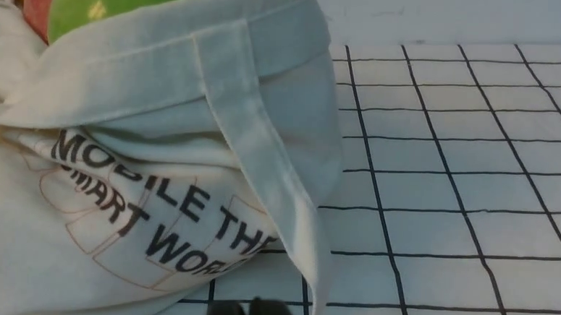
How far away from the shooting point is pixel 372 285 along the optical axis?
0.318 m

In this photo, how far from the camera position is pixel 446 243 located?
13.63 inches

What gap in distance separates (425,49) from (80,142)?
0.421 meters

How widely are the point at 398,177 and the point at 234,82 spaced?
0.230 meters

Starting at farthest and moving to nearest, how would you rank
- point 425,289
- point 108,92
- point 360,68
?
point 360,68
point 425,289
point 108,92

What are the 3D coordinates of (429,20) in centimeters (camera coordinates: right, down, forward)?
(11.9, -11.0, 54.8)

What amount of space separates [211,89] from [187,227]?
0.039 metres

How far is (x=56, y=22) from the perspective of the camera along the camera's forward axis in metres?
0.191

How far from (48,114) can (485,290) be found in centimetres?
22.6

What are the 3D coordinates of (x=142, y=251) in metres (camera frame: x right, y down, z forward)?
(-0.036, 0.025, 0.169)

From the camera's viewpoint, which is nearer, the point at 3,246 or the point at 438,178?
the point at 3,246

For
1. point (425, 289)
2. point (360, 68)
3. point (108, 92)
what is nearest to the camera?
point (108, 92)

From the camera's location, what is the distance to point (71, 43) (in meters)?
0.174

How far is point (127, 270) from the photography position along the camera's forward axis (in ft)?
0.565

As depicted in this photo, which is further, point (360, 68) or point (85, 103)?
point (360, 68)

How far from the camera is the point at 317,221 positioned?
0.625 feet

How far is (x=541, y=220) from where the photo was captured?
1.195 feet

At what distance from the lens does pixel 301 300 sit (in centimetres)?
30.7

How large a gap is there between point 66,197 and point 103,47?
0.042 m

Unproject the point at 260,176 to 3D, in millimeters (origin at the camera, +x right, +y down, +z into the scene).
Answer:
(-6, 5, 182)

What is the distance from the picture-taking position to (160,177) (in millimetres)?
176

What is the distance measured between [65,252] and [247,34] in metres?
0.079

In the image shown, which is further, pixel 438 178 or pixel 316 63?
pixel 438 178
